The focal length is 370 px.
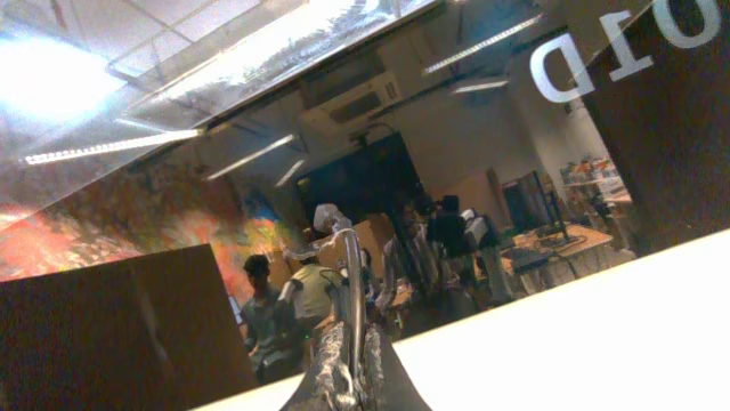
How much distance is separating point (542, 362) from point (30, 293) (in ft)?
3.318

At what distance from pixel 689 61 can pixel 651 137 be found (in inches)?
3.90

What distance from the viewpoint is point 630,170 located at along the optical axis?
47.5 centimetres

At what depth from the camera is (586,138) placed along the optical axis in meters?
0.487

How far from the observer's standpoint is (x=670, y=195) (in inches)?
18.31

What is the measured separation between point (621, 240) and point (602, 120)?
159mm

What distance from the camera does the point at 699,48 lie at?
450mm

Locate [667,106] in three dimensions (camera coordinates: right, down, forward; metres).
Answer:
(0.385, -0.124, 0.461)

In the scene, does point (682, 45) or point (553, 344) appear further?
point (682, 45)

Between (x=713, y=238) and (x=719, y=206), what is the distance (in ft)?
0.133

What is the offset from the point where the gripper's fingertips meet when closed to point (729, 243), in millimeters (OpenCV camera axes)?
(426, 10, 331)

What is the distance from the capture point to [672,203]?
46.5 centimetres

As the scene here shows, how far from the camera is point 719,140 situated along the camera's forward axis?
449mm

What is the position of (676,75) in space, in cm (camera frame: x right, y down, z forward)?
(39.3, -16.1, 45.7)

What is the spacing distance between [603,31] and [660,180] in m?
0.206

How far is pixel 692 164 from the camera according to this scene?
0.457m

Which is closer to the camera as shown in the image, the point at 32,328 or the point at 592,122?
the point at 592,122

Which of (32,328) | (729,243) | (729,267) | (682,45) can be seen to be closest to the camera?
(729,267)

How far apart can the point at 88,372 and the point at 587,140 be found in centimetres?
101.0

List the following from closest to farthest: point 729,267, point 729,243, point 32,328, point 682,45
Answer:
point 729,267, point 729,243, point 682,45, point 32,328

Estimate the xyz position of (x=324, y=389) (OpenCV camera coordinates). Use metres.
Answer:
(-0.006, 0.030, 0.060)

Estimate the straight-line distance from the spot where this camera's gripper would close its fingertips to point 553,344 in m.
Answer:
0.374

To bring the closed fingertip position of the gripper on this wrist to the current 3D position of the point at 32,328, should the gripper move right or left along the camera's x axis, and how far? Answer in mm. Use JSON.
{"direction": "left", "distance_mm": 719}

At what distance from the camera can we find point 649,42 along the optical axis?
463 millimetres

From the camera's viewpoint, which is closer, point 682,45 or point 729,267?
point 729,267

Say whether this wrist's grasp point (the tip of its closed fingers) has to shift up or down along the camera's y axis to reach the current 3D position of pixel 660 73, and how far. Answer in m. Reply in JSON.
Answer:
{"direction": "up", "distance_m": 0.201}

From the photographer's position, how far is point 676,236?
46.4cm
